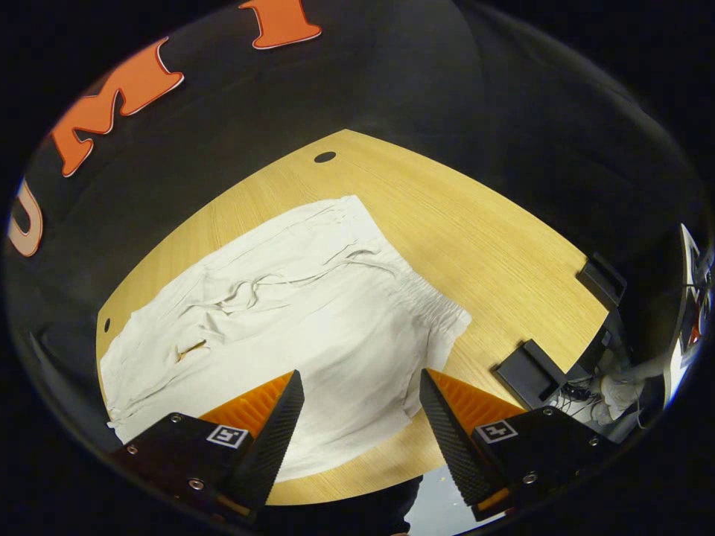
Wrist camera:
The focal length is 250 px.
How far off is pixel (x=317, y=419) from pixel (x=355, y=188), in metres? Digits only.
0.402

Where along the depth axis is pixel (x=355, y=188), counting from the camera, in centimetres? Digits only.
41.0

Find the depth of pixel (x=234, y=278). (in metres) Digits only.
0.339

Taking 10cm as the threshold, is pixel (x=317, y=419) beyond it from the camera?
yes

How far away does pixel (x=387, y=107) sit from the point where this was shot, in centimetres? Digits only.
53.4

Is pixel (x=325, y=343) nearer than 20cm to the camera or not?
no

